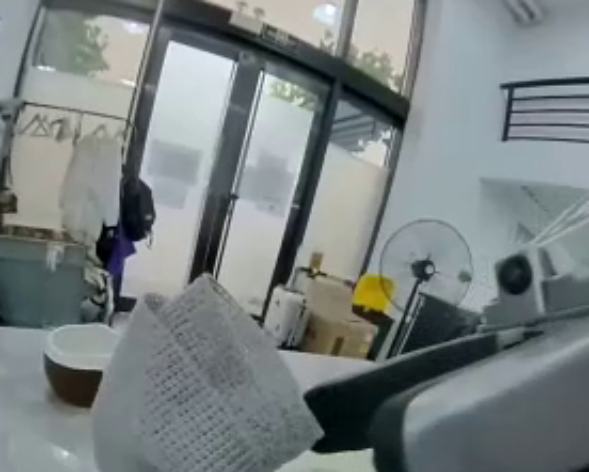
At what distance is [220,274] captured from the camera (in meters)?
2.823

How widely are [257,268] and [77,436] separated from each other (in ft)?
9.128

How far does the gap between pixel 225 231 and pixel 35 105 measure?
1.743m

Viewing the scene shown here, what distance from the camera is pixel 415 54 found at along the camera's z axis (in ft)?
11.789

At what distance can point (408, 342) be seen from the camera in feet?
10.211

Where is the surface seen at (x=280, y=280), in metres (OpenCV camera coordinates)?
(-0.125, 0.421, 3.113)

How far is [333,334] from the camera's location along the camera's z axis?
2472 mm

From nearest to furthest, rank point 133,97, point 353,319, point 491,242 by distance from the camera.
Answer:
point 133,97
point 353,319
point 491,242

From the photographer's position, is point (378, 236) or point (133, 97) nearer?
point (133, 97)

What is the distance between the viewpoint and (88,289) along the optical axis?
1885 mm

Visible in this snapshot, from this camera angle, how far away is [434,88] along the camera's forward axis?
3397mm

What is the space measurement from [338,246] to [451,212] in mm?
1392

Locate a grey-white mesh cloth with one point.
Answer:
[203,389]

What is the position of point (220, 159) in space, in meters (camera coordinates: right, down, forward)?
(-0.590, -0.656, 2.727)

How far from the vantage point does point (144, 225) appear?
2163mm

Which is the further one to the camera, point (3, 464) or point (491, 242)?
point (491, 242)

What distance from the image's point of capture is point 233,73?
106.93 inches

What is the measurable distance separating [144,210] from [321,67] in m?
2.071
